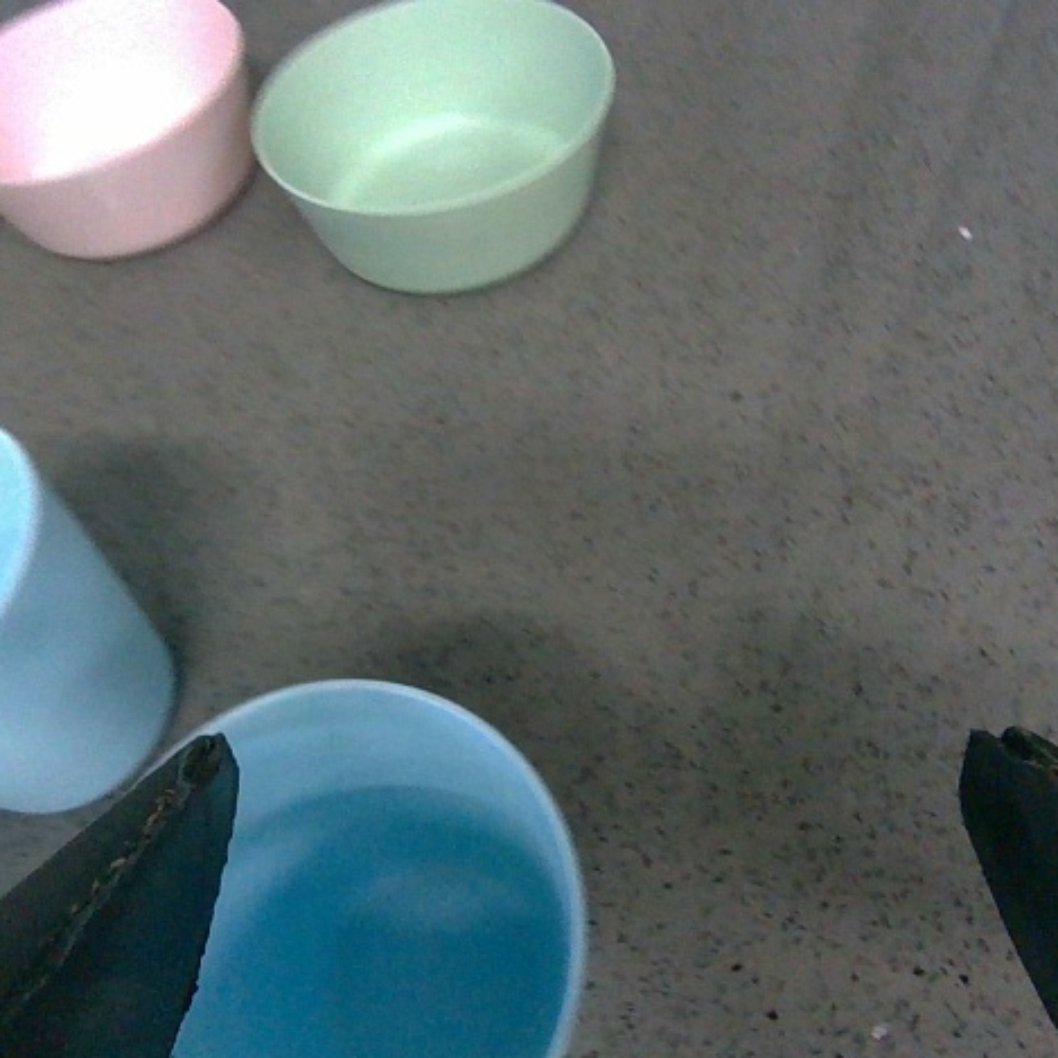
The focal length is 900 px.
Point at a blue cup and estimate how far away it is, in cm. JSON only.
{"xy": [395, 937], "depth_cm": 20.6}
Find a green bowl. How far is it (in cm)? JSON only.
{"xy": [431, 129], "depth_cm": 35.3}
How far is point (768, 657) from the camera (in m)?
0.228
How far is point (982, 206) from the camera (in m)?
0.297
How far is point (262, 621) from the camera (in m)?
0.254
